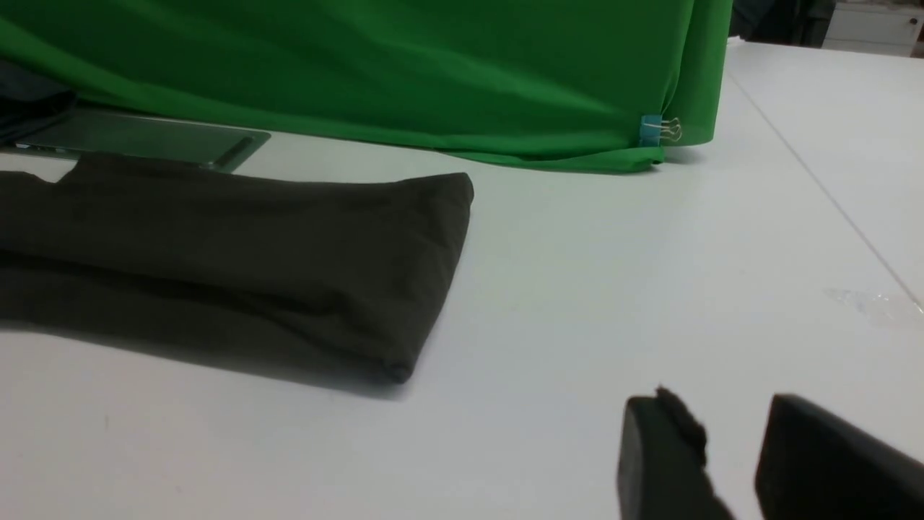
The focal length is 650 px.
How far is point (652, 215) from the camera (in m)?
0.565
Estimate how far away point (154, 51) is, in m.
0.659
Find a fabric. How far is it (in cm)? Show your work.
Pixel: (502, 81)
Edge pixels: (76, 86), (719, 86)
Span in pixels = 719 - 76 = 643 px
Real span ≈ 67.3 cm
Depth = focal length · real span / span in pixels = 650 · 67.3 / 643 = 68.0 cm
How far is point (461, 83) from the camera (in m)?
0.649
